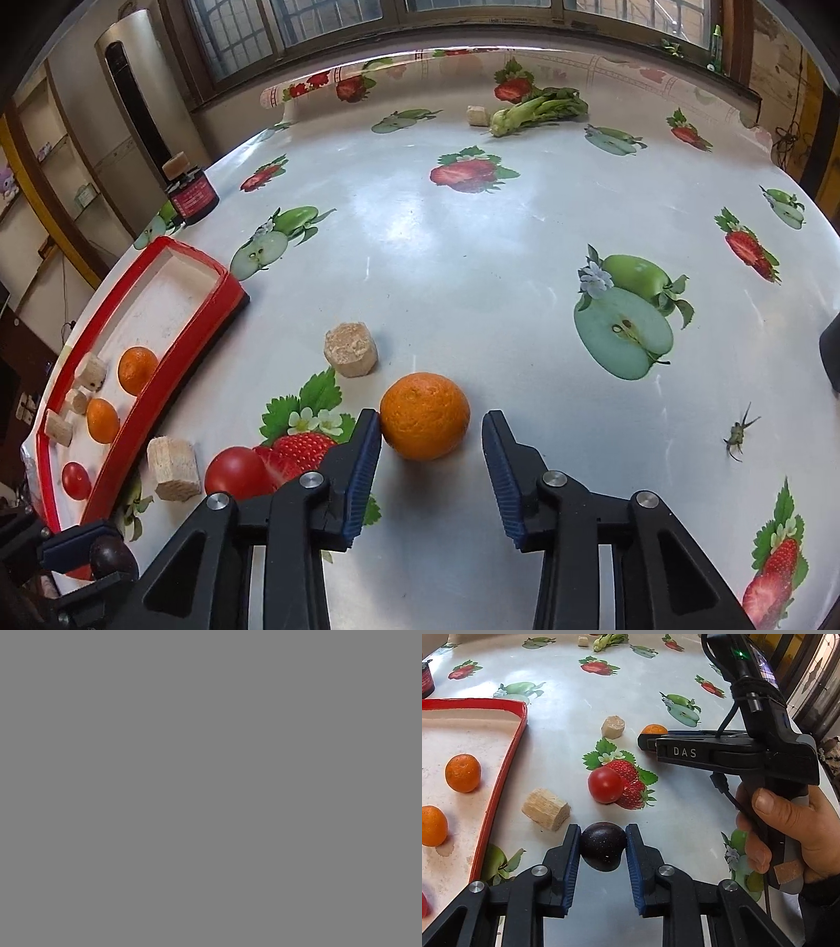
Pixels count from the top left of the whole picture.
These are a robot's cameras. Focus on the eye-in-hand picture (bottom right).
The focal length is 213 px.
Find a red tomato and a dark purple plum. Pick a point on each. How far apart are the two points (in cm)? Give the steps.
Red tomato: pixel (606, 785), depth ~ 18.1 cm
Dark purple plum: pixel (603, 850), depth ~ 10.7 cm
Gap in the image plane ~ 3.1 cm
Depth gap = 18.1 - 10.7 = 7.4 cm
Straight-line distance = sqrt(gap in the image plane**2 + depth gap**2) = sqrt(3.1**2 + 7.4**2) = 8.0 cm
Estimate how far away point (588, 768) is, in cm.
21.9
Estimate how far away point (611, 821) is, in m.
0.187
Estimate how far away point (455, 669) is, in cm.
32.1
